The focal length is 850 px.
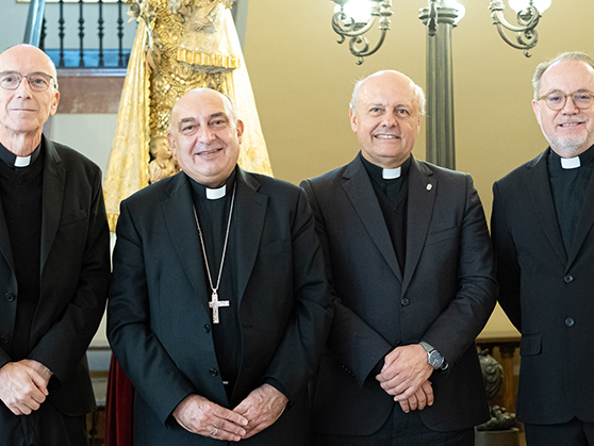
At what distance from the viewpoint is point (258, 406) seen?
235 cm

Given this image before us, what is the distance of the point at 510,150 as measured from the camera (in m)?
7.25

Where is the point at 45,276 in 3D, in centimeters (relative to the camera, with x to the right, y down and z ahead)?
(-72, 15, 243)

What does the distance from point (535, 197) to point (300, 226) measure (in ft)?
2.55

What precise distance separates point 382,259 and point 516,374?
4.87 metres

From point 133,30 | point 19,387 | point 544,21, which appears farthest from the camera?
point 133,30

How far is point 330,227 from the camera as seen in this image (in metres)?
2.74

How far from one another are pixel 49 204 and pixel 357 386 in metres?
1.07

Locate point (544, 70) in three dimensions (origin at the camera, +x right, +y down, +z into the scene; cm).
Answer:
(80, -49, 276)

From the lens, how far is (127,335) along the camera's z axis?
2.43 metres

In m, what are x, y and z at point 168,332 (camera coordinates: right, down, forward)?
(-0.37, 0.31, 2.44)

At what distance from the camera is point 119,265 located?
2.53 m

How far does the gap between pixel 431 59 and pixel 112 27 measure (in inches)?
231

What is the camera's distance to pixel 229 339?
2.45 m

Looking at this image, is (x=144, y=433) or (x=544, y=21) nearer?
(x=144, y=433)

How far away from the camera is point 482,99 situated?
695 centimetres

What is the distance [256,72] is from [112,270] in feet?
14.0

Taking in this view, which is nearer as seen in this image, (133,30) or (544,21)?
(544,21)

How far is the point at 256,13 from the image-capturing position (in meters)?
6.35

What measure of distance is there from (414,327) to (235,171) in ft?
2.38

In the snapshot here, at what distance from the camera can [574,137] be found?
2.68 meters

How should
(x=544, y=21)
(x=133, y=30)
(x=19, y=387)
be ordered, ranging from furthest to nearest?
(x=133, y=30) > (x=544, y=21) > (x=19, y=387)
